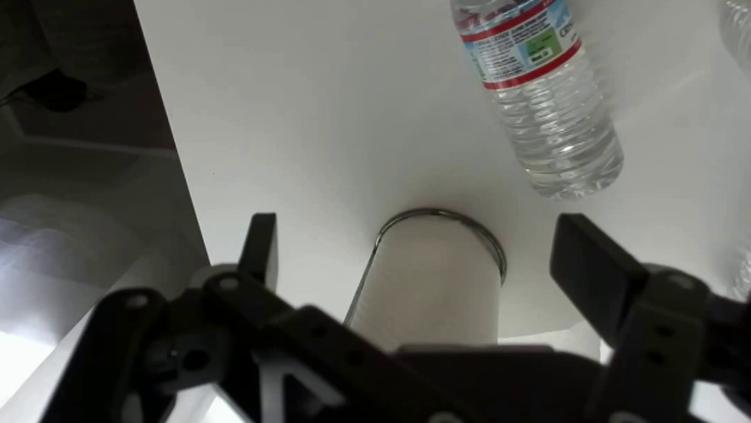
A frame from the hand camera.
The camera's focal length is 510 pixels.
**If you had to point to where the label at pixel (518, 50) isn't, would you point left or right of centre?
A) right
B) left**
B

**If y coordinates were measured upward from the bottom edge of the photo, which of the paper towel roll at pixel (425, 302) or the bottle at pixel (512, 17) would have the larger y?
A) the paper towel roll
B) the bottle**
B

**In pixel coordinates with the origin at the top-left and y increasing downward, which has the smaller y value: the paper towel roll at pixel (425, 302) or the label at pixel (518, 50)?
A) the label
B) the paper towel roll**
A

